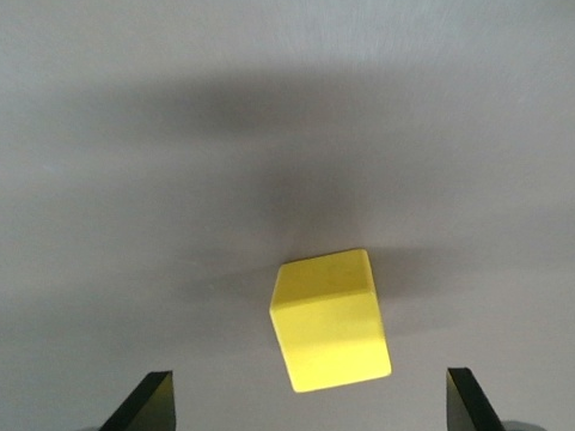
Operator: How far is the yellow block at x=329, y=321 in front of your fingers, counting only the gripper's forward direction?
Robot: 5.4 cm
